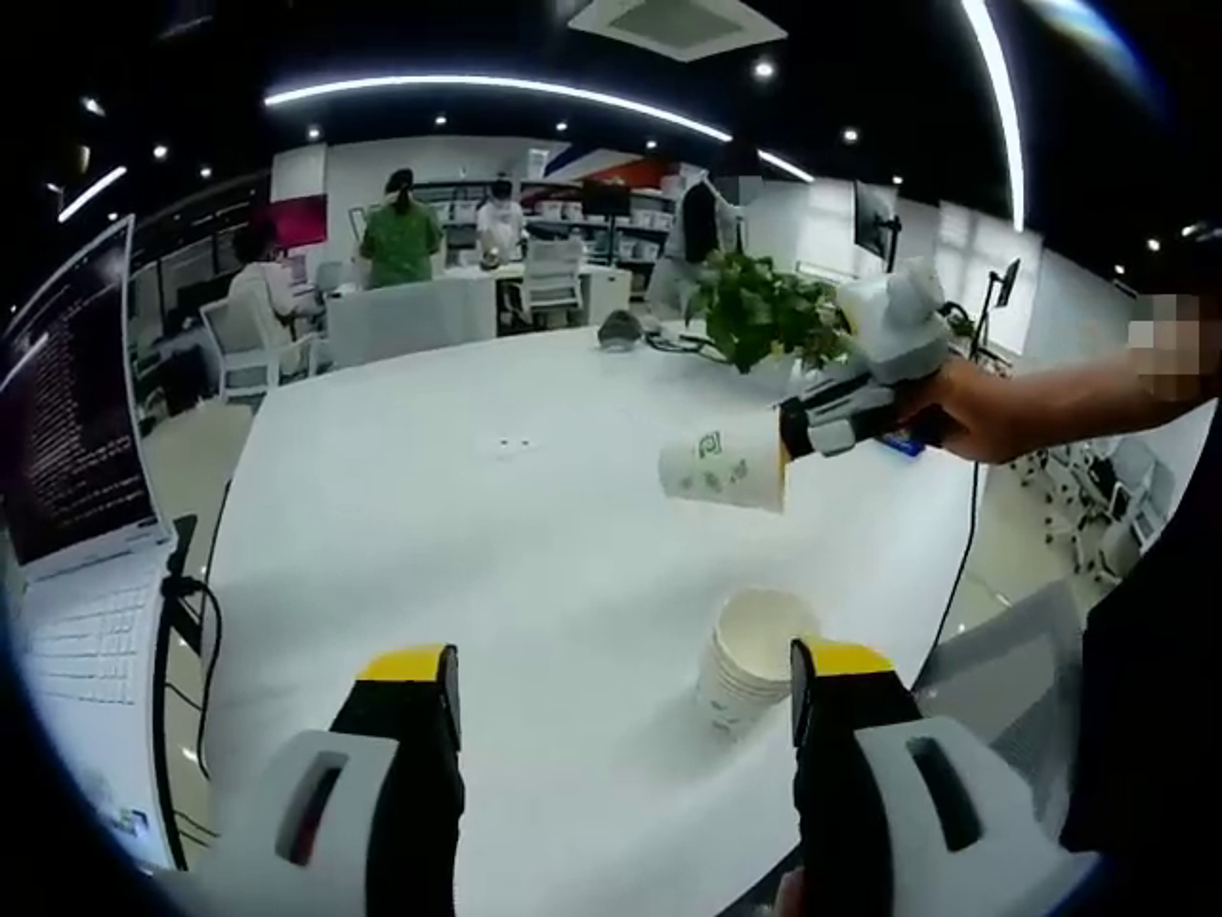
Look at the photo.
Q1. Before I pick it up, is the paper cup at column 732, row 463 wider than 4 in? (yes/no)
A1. no

